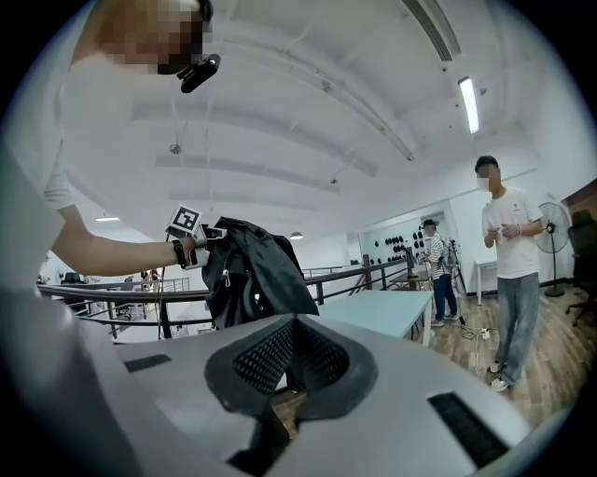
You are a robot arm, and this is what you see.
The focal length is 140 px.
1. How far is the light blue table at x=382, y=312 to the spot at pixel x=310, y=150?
Measured in 3D, the distance from the light blue table at x=382, y=312 to the spot at pixel x=310, y=150 is 3.19 m.
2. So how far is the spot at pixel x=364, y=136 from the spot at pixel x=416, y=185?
A string stretched from the spot at pixel x=364, y=136 to the spot at pixel x=416, y=185 would measure 1.85 m.
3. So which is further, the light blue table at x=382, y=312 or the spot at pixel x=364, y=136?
Ranking the light blue table at x=382, y=312 and the spot at pixel x=364, y=136 by depth, the farther comes out as the spot at pixel x=364, y=136.
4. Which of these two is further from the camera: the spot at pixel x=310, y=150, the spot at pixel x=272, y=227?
Seen from the camera, of the spot at pixel x=310, y=150 and the spot at pixel x=272, y=227 the further one is the spot at pixel x=272, y=227.
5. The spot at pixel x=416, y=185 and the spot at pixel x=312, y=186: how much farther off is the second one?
The depth of the spot at pixel x=312, y=186 exceeds that of the spot at pixel x=416, y=185 by 1.38 m.
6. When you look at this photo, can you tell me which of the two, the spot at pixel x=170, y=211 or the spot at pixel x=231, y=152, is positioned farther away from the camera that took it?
Between the spot at pixel x=170, y=211 and the spot at pixel x=231, y=152, the more distant from the lens is the spot at pixel x=170, y=211.
